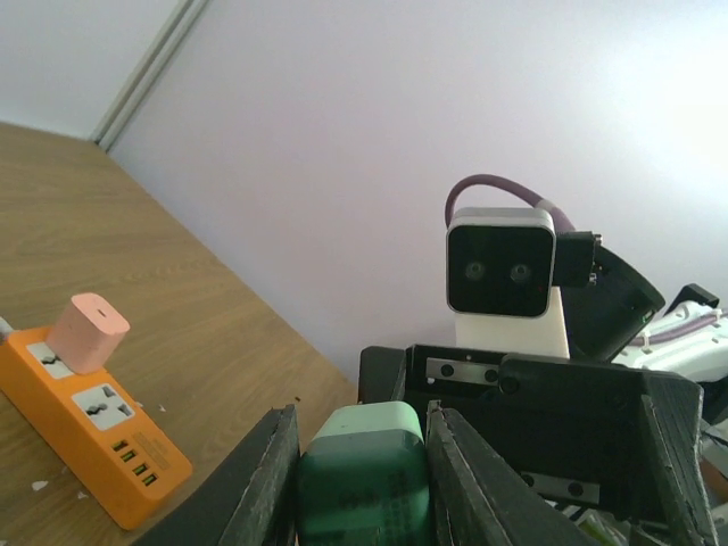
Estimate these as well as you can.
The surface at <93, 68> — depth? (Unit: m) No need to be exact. 0.67 m.
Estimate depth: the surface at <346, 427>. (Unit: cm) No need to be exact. About 10 cm from the camera.
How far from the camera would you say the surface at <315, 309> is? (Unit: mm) Roughly 750 mm.
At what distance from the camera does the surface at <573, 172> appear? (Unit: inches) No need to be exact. Maybe 26 in.
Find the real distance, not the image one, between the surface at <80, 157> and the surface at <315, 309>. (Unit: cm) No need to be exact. Best guess: 42 cm.
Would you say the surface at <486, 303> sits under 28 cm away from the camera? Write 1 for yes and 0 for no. 1
